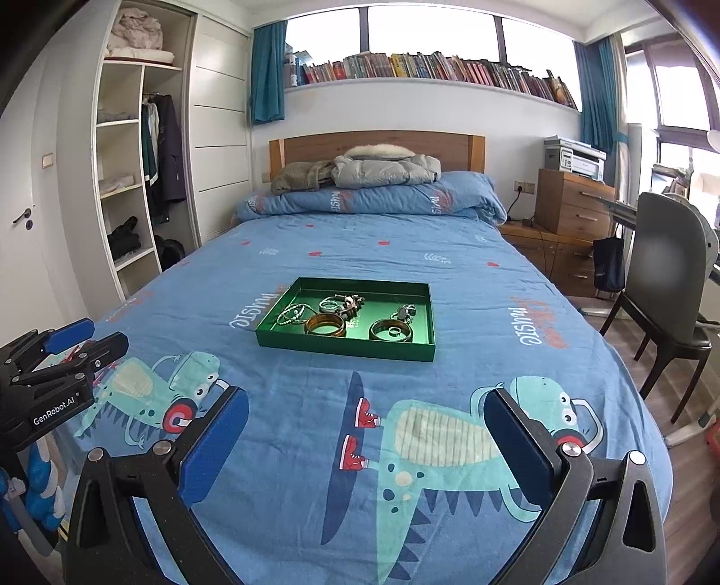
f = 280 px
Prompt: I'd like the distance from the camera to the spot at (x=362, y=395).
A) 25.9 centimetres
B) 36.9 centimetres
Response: B

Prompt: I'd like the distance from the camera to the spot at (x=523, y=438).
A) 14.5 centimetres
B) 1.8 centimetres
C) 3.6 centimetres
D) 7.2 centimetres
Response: D

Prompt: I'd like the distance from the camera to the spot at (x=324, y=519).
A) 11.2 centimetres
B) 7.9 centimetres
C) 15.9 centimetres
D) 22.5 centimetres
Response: D

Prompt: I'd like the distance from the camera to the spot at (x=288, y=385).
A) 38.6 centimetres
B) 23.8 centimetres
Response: A

